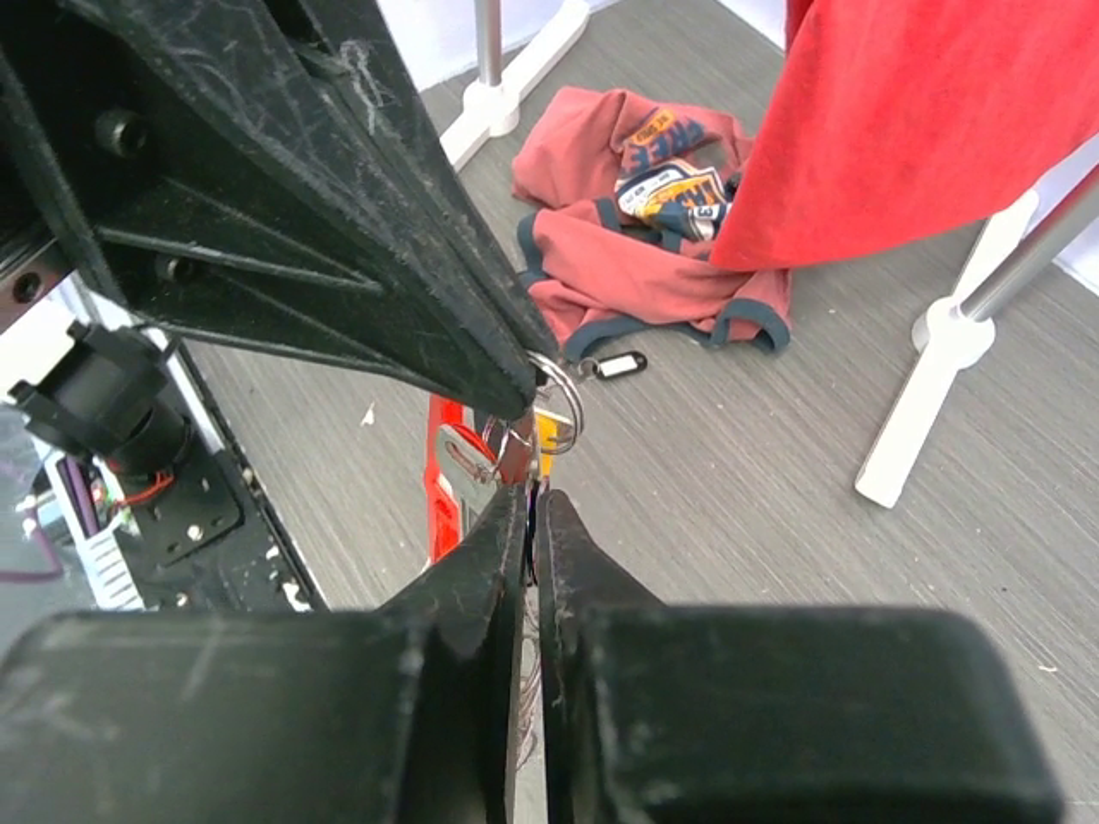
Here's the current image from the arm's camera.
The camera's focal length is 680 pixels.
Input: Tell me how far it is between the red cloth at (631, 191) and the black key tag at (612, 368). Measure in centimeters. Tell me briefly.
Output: Estimated: 16 cm.
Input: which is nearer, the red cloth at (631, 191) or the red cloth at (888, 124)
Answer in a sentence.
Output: The red cloth at (888, 124) sits closer.
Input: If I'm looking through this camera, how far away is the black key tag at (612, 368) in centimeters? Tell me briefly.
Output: Roughly 57 cm from the viewpoint.
